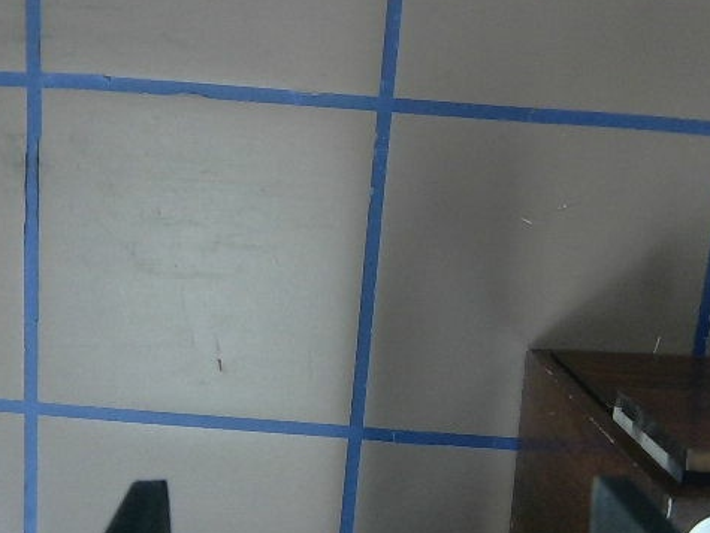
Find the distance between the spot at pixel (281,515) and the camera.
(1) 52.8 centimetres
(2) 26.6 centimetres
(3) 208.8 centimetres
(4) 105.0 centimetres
(1)
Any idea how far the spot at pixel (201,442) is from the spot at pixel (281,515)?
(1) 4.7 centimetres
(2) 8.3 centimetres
(2)
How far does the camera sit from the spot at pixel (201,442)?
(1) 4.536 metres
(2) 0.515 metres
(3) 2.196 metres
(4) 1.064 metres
(2)
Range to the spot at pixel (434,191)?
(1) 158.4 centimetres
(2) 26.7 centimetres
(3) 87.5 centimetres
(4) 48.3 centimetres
(4)
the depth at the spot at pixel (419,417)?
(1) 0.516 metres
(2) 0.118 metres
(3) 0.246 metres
(1)
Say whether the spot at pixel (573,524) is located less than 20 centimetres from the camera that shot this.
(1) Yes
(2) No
(2)
